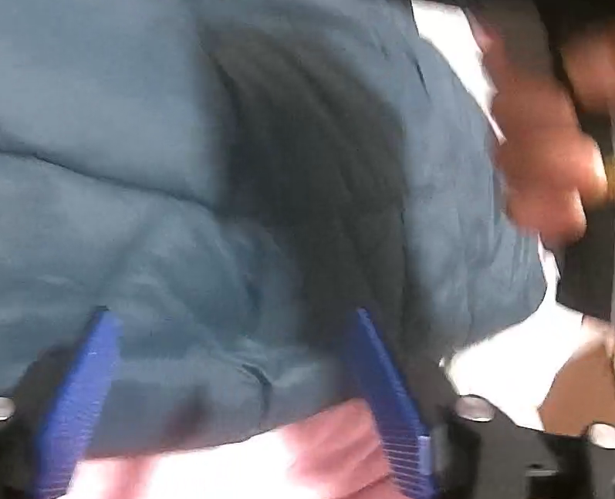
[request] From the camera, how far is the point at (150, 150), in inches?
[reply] 7.6 inches
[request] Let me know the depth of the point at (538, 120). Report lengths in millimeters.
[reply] 144 millimeters
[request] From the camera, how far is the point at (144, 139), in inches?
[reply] 7.6 inches
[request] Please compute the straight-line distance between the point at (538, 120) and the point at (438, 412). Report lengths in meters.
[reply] 0.105 meters
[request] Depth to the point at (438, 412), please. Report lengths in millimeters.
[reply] 88 millimeters
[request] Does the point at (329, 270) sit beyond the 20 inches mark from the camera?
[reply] No
